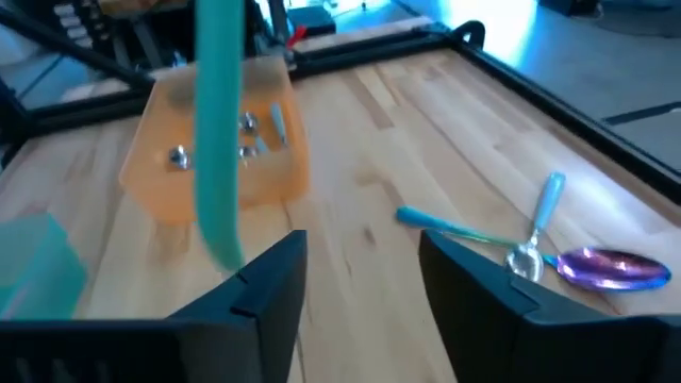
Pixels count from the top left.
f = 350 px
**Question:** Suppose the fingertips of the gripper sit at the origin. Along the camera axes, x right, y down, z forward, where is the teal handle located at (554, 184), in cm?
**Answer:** 20.1, -2.4, 23.0

